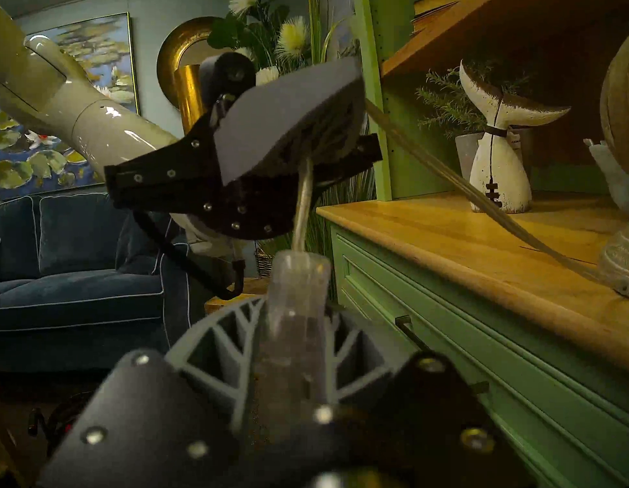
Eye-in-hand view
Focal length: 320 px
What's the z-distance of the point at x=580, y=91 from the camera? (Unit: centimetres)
About 48.6 cm
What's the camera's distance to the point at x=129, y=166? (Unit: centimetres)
About 13.4 cm
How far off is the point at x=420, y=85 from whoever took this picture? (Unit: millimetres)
About 715 mm
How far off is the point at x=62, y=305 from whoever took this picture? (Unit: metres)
About 1.197 m
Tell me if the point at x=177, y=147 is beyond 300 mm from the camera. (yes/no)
No
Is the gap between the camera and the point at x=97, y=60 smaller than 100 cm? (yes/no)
No
